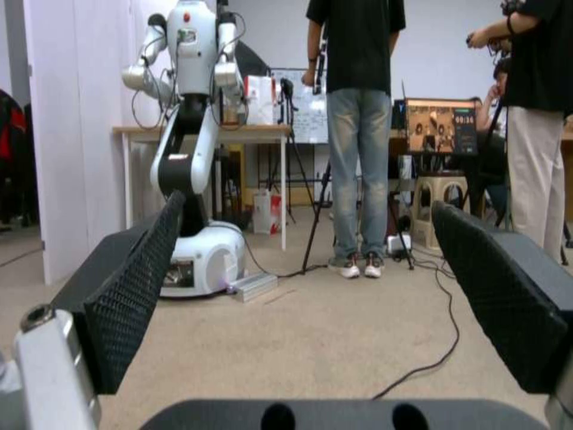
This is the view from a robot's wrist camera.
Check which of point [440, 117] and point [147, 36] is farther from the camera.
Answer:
Point [440, 117] lies farther out.
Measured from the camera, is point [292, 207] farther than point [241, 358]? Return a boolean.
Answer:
True
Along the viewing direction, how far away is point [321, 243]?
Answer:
Point [321, 243] sits about 2.28 m away.
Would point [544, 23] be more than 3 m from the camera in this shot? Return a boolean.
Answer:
False
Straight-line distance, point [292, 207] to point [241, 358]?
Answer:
Approximately 2.91 m.
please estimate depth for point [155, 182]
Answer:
I'd say 1.33 m.
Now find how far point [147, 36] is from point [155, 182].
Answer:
approx 0.62 m
